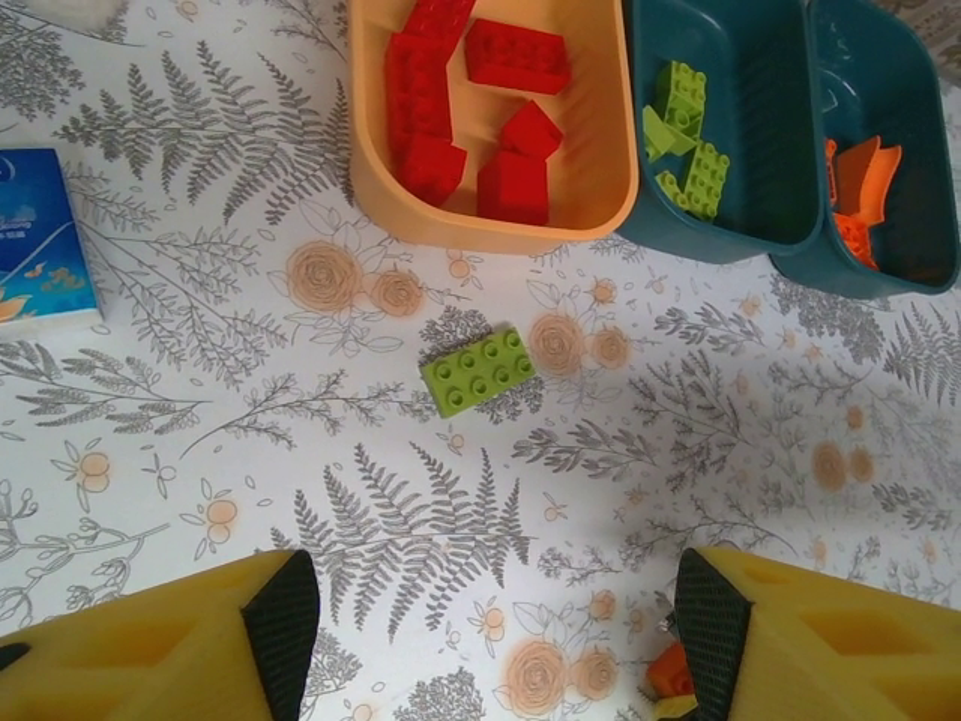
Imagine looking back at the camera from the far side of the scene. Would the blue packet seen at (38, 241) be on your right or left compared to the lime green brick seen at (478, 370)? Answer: right
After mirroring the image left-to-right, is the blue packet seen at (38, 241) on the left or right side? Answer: right
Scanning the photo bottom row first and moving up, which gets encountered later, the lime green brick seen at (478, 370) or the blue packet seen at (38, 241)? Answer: the blue packet
